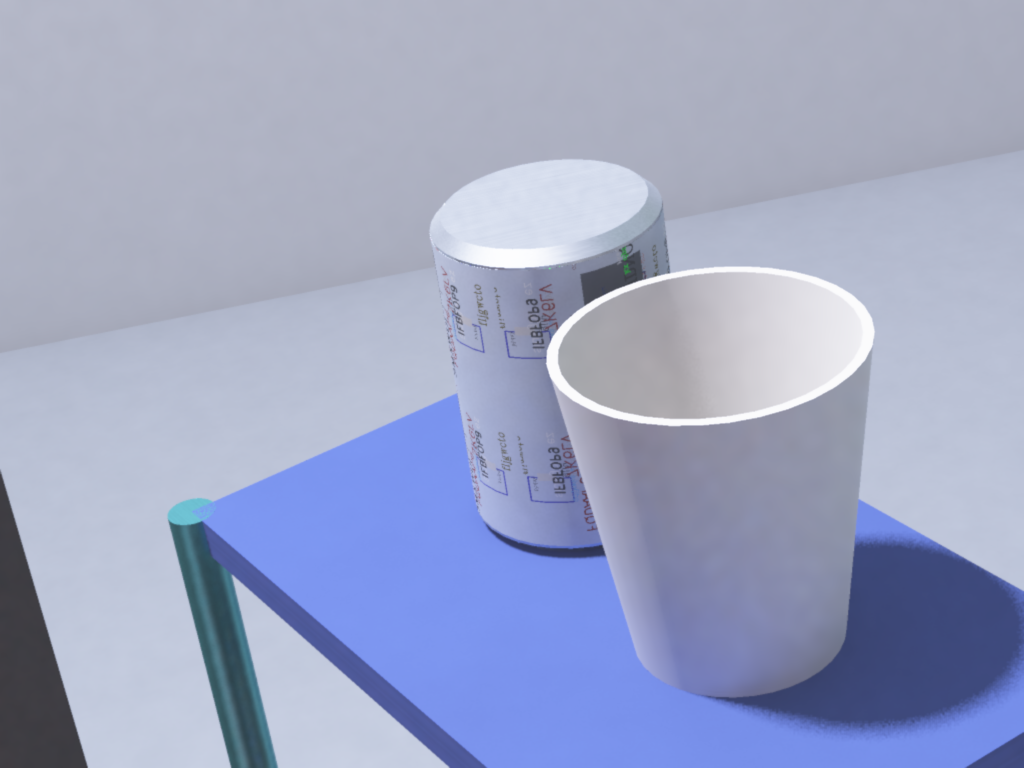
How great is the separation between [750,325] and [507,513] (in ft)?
0.362

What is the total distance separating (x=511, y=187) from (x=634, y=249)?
55 millimetres

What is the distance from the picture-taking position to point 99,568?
11.853 feet

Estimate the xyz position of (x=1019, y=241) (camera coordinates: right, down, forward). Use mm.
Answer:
(979, -275, 4190)

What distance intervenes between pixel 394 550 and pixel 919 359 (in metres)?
3.215

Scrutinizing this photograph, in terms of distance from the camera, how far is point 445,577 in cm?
70.5

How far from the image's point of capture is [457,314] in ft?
2.229

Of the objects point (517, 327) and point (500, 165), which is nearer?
point (517, 327)

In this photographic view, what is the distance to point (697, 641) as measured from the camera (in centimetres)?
62.0

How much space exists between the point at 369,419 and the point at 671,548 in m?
3.342

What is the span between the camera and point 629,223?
2.176 ft

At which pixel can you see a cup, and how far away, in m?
(723, 493), 0.584 m

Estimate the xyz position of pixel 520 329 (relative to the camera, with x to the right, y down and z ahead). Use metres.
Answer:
(0.003, -0.017, 0.665)

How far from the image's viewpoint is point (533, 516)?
27.58 inches

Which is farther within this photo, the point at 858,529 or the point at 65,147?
the point at 65,147

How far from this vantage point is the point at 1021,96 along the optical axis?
449.3 centimetres

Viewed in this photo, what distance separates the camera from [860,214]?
4390 millimetres
